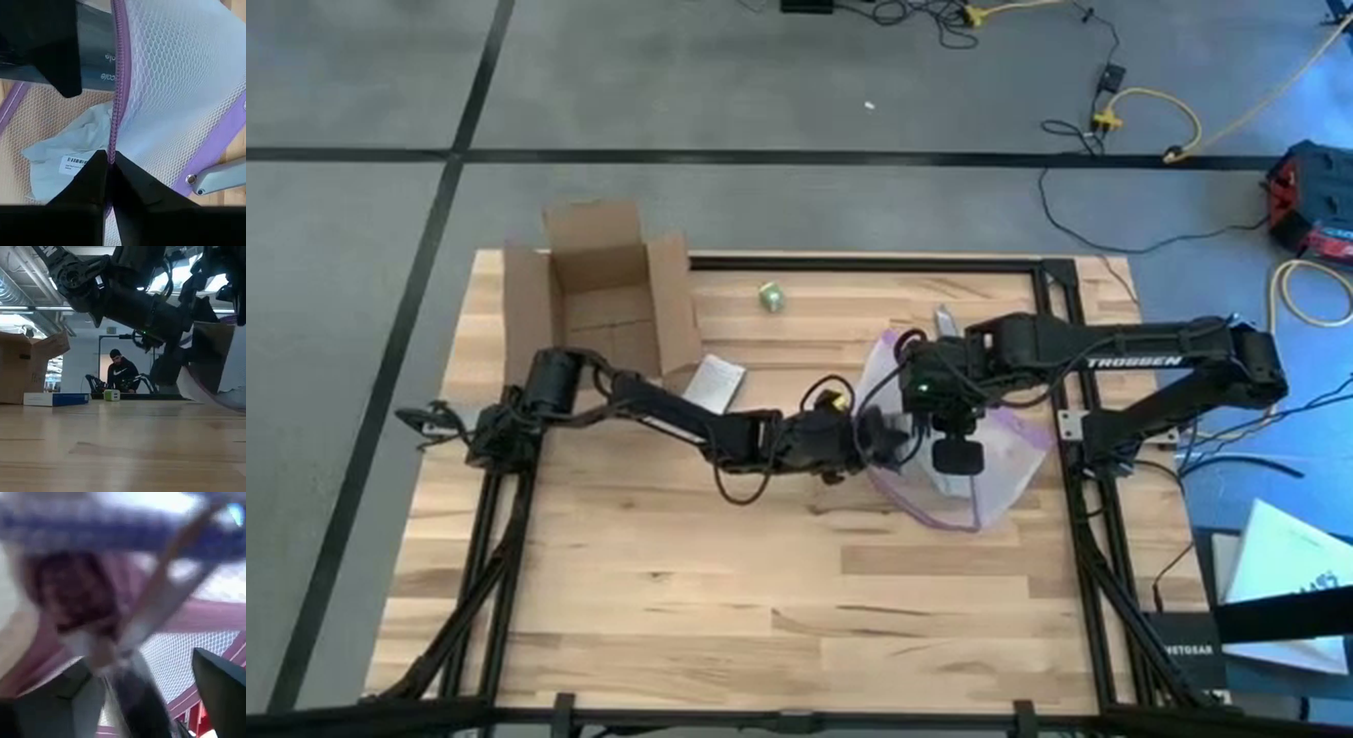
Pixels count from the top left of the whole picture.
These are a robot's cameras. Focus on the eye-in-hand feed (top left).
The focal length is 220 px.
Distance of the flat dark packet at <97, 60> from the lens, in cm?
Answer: 23.3 cm
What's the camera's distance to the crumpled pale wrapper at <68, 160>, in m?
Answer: 0.234 m
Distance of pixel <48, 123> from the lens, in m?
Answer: 0.235 m
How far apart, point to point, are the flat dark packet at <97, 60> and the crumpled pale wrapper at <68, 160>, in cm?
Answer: 11.2 cm
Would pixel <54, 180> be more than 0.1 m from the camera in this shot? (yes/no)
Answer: yes
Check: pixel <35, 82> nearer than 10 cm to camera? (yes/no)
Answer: no
